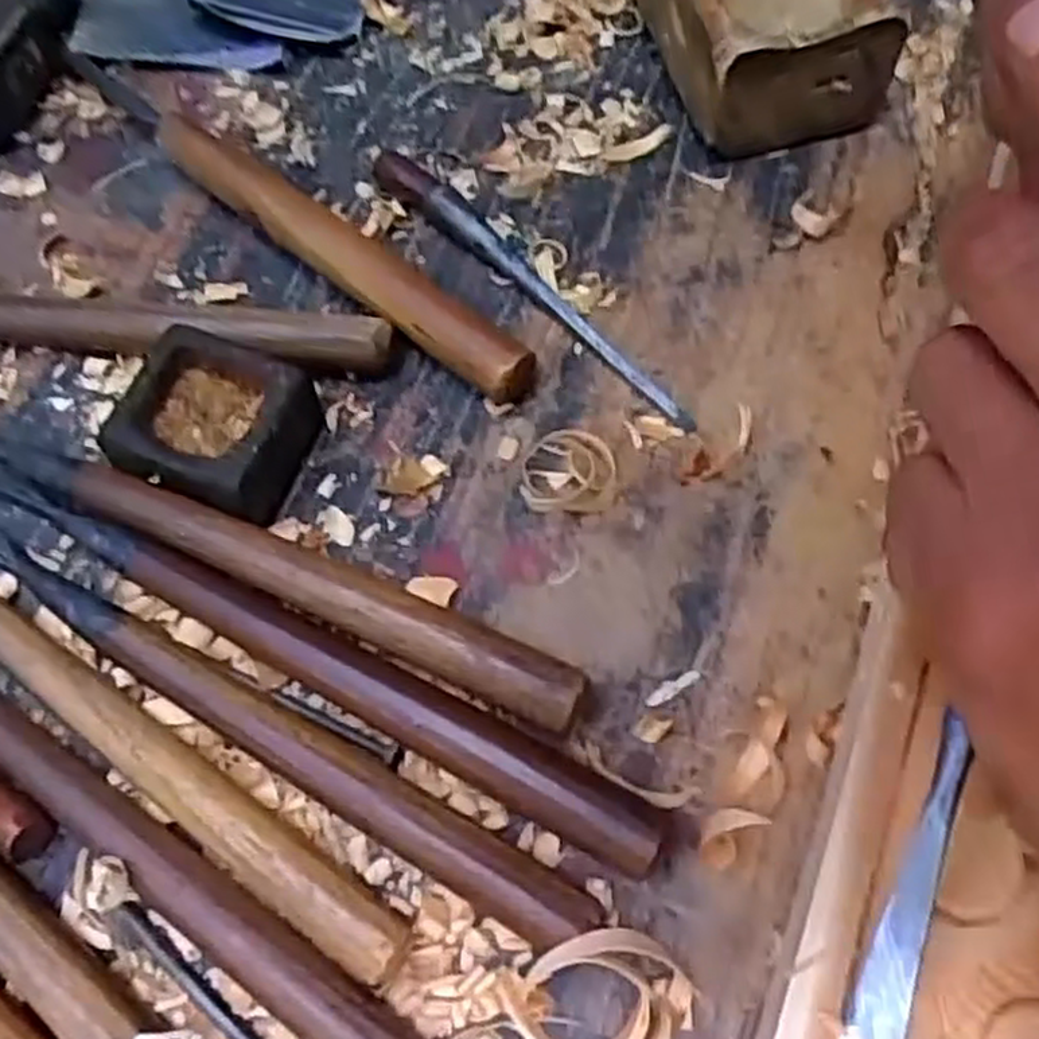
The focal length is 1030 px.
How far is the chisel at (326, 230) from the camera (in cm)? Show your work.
Edge pixels: (70, 52), (531, 388)
True size ≈ 19.2 cm
Size in pixels = √((531 - 70)² + (388 - 52)²) = 570 px
Depth = focal length · true size / size in pixels = 1030 · 19.2 / 570 = 34.7 cm
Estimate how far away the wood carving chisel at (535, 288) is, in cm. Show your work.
Edge pixels: (374, 161), (692, 420)
True size ≈ 13.4 cm
Size in pixels = √((692 - 374)² + (420 - 161)²) = 410 px
Depth = focal length · true size / size in pixels = 1030 · 13.4 / 410 = 33.7 cm
